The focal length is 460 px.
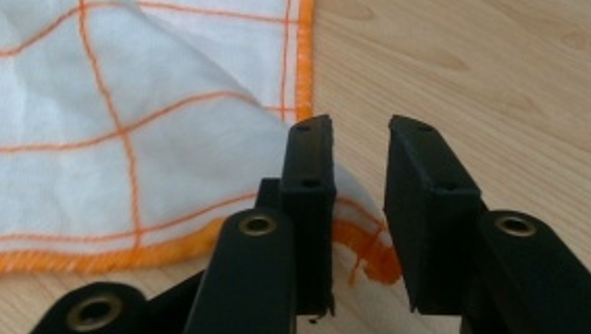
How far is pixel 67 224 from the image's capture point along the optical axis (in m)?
0.150

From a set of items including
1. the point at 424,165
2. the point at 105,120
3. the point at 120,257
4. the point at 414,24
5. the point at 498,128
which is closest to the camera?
the point at 424,165

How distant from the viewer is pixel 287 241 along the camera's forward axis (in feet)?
0.226

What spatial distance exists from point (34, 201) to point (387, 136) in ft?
0.419

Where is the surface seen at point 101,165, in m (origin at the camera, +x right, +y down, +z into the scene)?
(-0.067, -0.001, 0.159)

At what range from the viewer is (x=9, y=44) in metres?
0.180

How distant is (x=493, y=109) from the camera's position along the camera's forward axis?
194mm

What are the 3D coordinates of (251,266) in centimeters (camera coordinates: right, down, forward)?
(-0.6, 1.4, 6.4)

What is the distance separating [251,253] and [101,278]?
0.313 feet

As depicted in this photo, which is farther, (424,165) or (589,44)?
(589,44)

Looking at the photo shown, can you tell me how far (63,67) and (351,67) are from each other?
115 millimetres

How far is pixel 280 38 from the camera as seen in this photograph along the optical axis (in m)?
0.202

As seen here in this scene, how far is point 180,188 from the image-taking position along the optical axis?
150 millimetres

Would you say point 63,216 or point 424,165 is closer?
point 424,165

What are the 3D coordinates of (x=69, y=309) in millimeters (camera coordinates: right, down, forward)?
(-29, 18, 60)

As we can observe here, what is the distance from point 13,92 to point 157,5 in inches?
2.76

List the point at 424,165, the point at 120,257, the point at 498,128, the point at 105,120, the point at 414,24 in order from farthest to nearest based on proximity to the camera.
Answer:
the point at 414,24 > the point at 498,128 > the point at 105,120 > the point at 120,257 > the point at 424,165

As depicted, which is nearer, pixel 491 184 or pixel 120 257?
pixel 120 257

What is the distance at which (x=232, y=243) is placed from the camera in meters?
0.069

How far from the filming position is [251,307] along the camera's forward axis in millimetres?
57

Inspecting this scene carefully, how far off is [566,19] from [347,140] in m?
0.151

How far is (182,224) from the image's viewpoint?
0.142 meters

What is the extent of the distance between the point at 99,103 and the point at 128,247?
2.24 inches
